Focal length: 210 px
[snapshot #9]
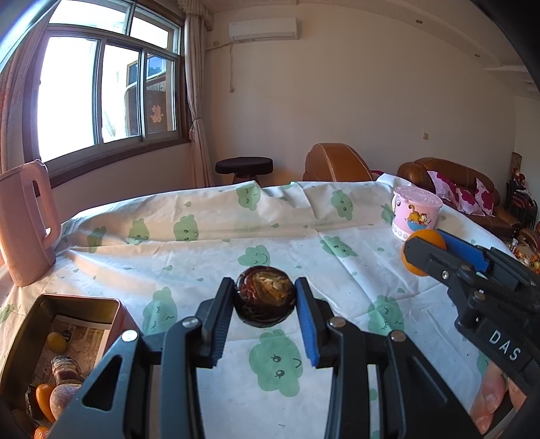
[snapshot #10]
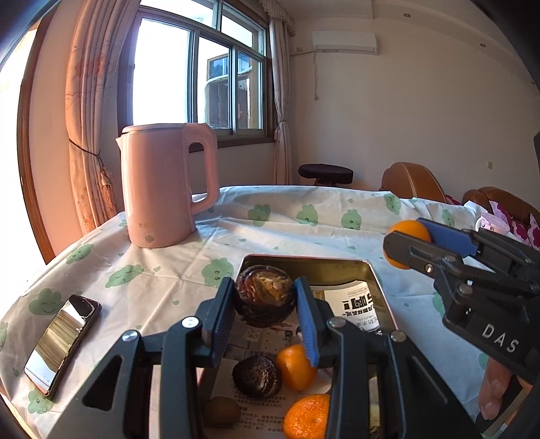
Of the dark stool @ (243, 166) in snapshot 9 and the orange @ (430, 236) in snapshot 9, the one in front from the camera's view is the orange.
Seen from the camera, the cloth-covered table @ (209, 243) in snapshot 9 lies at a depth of 31.5 cm.
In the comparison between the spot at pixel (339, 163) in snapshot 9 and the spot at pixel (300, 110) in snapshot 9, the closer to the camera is the spot at pixel (339, 163) in snapshot 9.
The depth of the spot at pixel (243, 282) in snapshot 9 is 10.9 cm.
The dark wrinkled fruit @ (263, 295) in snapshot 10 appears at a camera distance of 10.3 cm.
